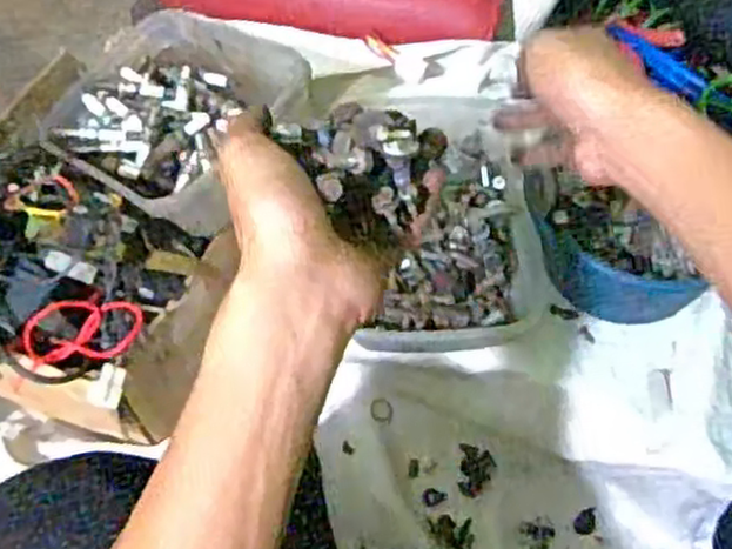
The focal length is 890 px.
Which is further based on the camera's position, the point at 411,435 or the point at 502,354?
the point at 411,435

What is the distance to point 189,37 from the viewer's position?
0.85 meters

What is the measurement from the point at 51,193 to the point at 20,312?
0.10m

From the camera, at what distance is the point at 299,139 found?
0.40 metres

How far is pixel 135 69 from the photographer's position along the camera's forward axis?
32.30 inches

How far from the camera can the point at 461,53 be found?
872 millimetres

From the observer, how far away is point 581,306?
29.63 inches

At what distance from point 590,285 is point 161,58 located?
17.39 inches

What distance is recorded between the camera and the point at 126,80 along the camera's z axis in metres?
0.81

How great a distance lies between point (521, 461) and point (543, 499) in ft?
0.12

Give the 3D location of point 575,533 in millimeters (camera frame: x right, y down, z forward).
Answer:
(188, 231, 799)

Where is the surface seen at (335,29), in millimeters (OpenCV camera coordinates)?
(-30, -249, 907)

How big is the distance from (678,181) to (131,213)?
0.43 m

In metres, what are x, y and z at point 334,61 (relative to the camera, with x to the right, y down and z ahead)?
(-0.029, -0.202, 0.846)

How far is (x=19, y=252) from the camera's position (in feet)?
2.17

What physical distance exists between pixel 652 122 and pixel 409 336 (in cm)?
36.5

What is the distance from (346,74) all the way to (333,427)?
33.5cm

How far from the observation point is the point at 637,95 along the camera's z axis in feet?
1.31

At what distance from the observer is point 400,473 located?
0.81 meters
